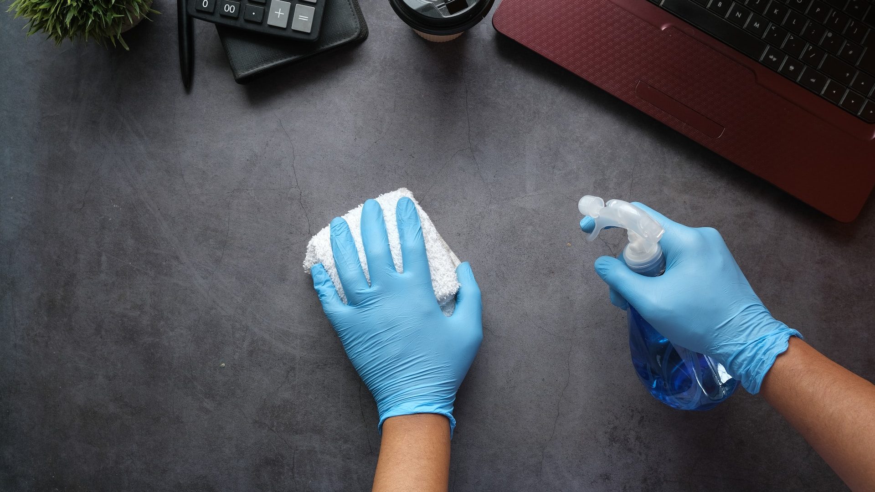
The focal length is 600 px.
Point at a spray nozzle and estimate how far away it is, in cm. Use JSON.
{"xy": [628, 222], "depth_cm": 43.4}
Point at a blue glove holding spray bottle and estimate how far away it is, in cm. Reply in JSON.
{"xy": [699, 299], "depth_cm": 47.0}
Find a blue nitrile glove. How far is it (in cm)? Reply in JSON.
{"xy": [400, 317], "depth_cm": 50.4}
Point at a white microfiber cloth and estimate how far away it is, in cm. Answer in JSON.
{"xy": [431, 249], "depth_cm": 51.9}
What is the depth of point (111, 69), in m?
0.554
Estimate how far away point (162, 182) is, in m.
0.551
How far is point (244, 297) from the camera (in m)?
0.549
